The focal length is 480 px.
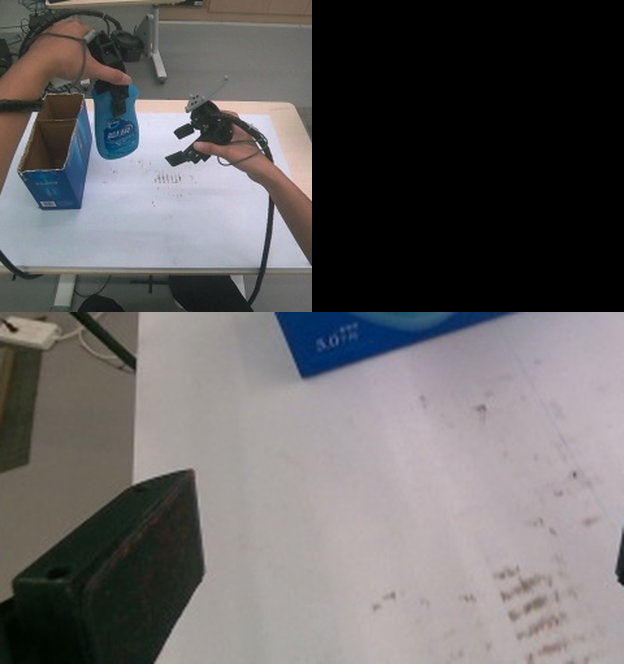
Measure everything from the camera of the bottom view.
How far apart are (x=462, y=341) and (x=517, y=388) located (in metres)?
0.060

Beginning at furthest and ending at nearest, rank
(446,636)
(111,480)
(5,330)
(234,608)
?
(5,330) → (111,480) → (234,608) → (446,636)

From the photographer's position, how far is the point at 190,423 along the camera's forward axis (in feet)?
1.257

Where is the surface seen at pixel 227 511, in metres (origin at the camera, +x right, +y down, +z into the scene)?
(-0.057, 0.015, 0.337)

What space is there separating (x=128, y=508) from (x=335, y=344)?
0.290 m

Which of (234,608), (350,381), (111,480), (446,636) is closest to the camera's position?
(446,636)

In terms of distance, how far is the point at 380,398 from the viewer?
0.347 m

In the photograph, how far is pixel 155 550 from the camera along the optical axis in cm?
8.0

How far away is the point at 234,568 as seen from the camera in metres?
0.315

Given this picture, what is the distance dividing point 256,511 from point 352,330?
146 millimetres

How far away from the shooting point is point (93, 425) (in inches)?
53.81

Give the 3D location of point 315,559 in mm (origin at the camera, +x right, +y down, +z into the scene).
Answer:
(3, 45, 304)

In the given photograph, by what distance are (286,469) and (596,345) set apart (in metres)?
0.242

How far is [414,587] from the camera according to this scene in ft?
0.917

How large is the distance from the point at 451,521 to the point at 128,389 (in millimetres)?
1292

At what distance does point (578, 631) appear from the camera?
0.805 ft

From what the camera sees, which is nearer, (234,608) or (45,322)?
(234,608)

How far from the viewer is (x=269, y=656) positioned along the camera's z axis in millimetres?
284

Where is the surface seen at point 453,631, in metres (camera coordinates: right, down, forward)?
(0.079, 0.080, 0.262)

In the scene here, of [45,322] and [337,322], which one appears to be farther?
[45,322]

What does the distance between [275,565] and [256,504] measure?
0.048 m

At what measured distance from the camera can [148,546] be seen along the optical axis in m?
0.078

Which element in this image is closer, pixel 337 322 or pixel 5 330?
pixel 337 322
